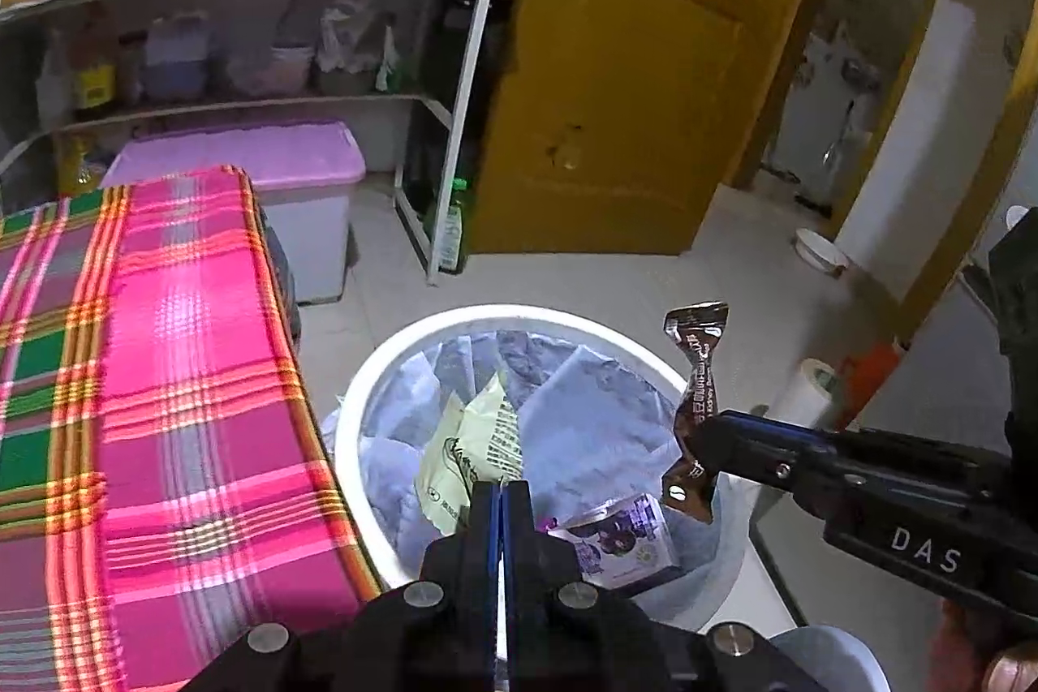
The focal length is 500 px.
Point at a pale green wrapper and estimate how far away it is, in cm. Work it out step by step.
Pixel: (465, 446)
Edges: (414, 492), (515, 414)
Size in pixels = √((515 − 414)² + (492 − 414)²) = 128 px
Physical size ≈ 3.9 cm
Depth = focal length × physical size ÷ size in pixels = 500 × 3.9 ÷ 128 = 15.2 cm
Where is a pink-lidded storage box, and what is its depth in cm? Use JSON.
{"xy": [283, 178], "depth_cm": 77.6}
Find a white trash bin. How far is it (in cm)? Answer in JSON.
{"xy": [380, 365], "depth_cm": 27.9}
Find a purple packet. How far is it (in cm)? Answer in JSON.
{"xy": [619, 540], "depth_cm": 28.5}
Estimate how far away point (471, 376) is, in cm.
35.8
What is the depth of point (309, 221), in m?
0.87
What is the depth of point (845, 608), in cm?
65.1
